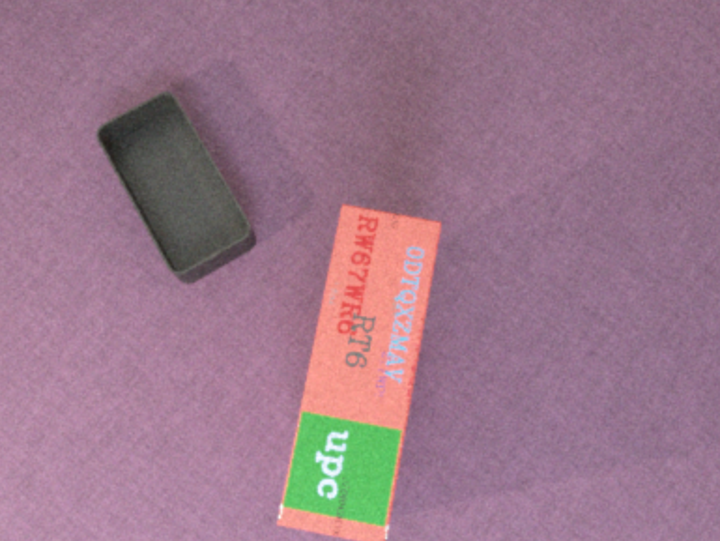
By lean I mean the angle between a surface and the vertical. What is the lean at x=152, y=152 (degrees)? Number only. 90
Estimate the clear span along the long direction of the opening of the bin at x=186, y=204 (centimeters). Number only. 12
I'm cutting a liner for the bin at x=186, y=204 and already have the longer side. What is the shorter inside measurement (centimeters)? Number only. 6
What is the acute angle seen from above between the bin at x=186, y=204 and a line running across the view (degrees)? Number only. 59
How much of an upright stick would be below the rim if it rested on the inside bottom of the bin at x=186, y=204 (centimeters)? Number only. 3
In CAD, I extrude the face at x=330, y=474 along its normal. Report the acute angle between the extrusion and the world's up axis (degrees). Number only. 0
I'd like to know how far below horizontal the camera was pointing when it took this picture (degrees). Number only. 78
